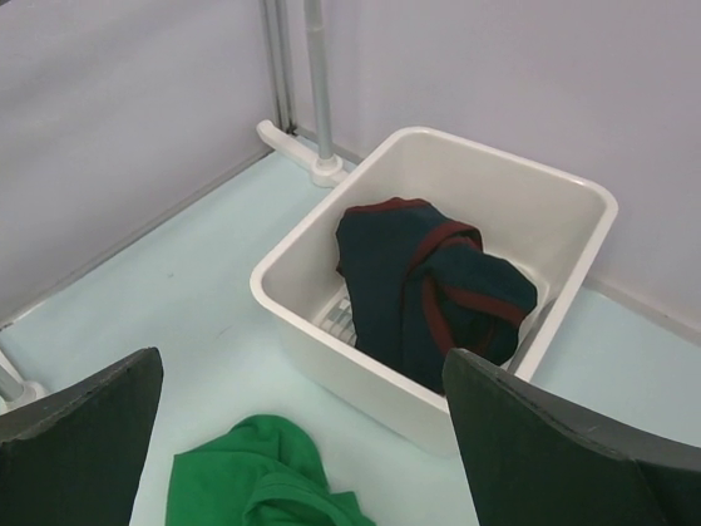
Does the white bin at 276,270 lie left or right of the jaws?

Easy: left.

190 millimetres forward along the gripper axis — would that still leave it short of the white bin at 276,270? Write 1 for yes and 0 for no.

1

